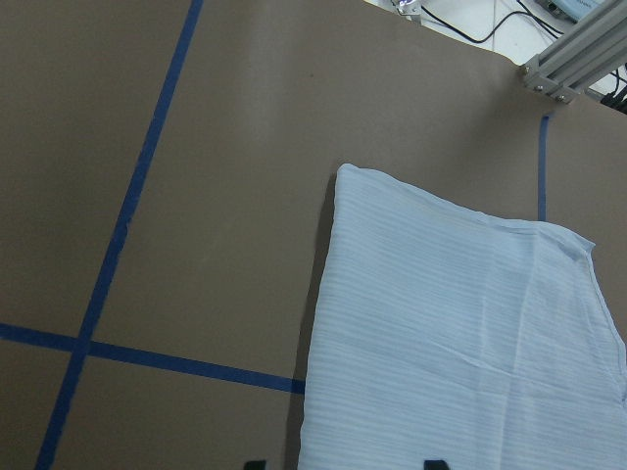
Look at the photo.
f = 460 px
Prompt: Is pixel column 188, row 343 at a shallower depth than pixel column 408, row 248?
A. Yes
B. No
Response: A. Yes

Prompt: Tell me how far into the scene pixel column 347, row 338 sits, measured from the camera.
A. 236 mm
B. 375 mm
Response: B. 375 mm

Prompt: Camera-wise, pixel column 475, row 215 or pixel column 369, row 407, which is closer?
A. pixel column 369, row 407
B. pixel column 475, row 215
Response: A. pixel column 369, row 407

Prompt: Let me know the depth of pixel column 277, row 82.
A. 292 mm
B. 624 mm
C. 427 mm
Response: C. 427 mm

Prompt: How much is the distance from pixel column 369, row 407 to pixel column 347, row 338?
A. 125 mm
B. 57 mm
C. 26 mm
Response: B. 57 mm

Prompt: Taking 700 mm as the threshold, is pixel column 477, row 318 beyond it from the camera?
A. No
B. Yes
Response: A. No

